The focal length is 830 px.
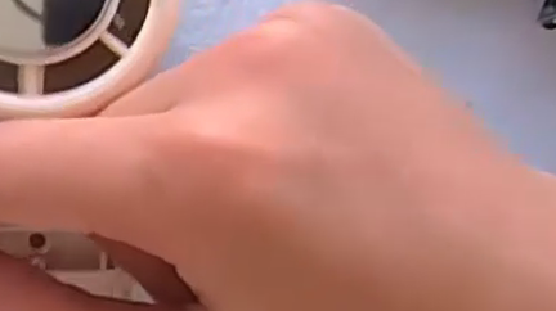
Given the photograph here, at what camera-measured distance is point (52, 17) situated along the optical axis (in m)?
0.152

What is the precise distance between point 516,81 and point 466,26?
0.020 meters

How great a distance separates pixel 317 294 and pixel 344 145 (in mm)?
24

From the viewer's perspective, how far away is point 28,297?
0.507 feet

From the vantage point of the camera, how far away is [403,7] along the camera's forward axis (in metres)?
0.219

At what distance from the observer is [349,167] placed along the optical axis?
13.3 centimetres

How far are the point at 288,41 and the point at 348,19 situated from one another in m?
0.026

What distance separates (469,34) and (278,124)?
0.357 ft

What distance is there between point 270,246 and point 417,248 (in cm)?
2.5

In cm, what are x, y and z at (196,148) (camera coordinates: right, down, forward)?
(-1.2, -0.1, 12.3)

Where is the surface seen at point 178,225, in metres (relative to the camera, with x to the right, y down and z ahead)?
(-0.015, 0.011, 0.128)

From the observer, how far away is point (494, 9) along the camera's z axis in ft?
0.726

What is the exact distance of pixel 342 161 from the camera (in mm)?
133

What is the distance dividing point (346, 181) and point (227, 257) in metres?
0.022

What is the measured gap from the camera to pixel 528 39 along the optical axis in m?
0.221

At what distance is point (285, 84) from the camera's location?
5.24 inches

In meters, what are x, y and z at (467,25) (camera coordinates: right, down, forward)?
(0.051, -0.035, 0.221)

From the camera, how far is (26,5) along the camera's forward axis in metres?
0.150
